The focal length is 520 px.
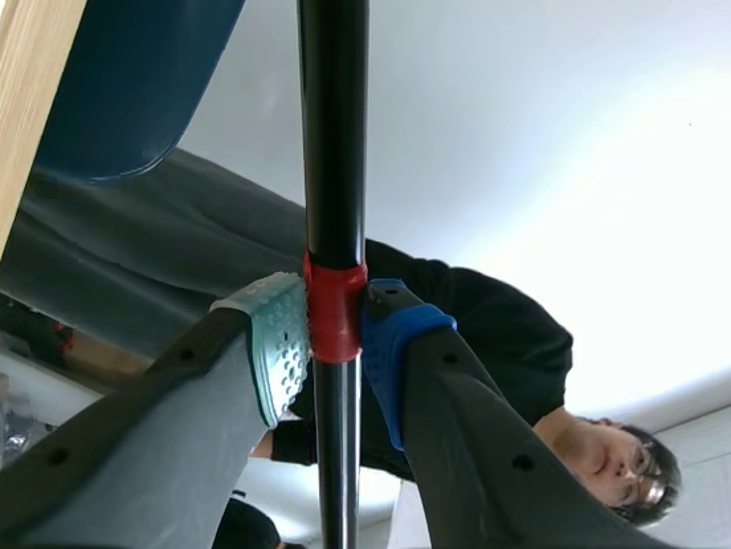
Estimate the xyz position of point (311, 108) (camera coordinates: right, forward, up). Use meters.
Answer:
(-0.010, 0.101, 0.032)

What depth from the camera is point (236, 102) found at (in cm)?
146.0

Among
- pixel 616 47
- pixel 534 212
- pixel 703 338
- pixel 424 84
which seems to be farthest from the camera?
pixel 703 338

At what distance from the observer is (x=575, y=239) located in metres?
1.543

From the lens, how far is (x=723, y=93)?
1.196m

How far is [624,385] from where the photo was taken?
1982 mm

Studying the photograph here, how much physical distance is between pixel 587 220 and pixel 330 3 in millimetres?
1550

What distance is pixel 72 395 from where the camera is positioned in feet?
6.431

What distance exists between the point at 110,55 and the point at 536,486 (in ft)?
1.649

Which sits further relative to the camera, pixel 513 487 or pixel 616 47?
pixel 616 47

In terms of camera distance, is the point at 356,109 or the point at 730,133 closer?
the point at 356,109

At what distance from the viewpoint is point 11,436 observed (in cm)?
182.7

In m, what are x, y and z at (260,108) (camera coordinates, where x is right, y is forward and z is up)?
(-0.295, 1.468, 0.467)

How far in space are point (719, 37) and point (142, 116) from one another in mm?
1246

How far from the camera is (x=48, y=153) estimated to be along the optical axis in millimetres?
449

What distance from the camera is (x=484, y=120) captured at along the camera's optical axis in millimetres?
1346

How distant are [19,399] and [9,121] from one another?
1904 mm

